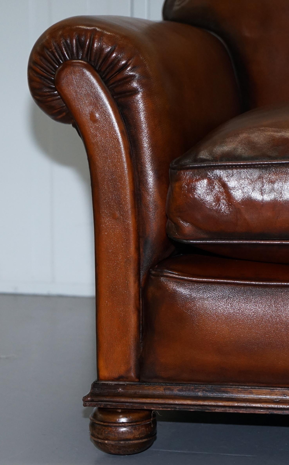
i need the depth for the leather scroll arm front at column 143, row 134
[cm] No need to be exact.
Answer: Maybe 110 centimeters.
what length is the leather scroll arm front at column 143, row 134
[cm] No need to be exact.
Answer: I'd guess 51 centimeters.
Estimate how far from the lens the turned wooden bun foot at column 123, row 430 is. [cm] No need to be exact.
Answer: That's 112 centimeters.
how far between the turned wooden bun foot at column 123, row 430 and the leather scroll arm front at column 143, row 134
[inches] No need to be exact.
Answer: That's roughly 17 inches.
